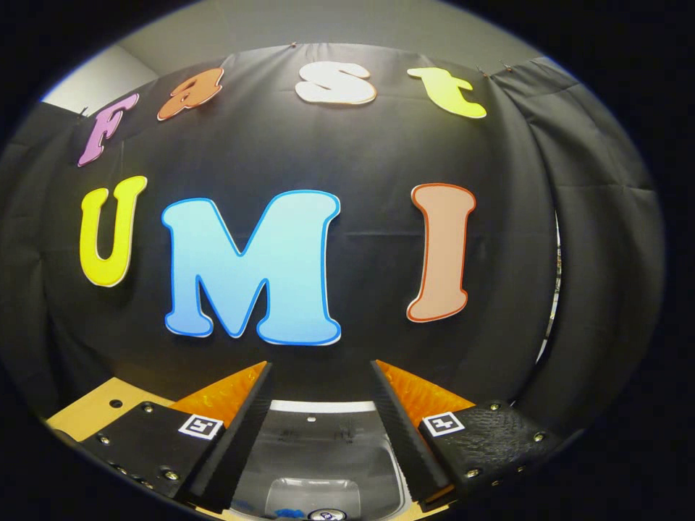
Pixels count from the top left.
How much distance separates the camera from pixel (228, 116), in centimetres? 36.5 cm
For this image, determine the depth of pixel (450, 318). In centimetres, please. 43.0 cm
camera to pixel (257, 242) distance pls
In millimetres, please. 363 mm
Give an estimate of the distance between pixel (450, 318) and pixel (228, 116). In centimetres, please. 68.2 cm
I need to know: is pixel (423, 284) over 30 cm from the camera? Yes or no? Yes
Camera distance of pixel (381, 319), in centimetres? 40.4 cm
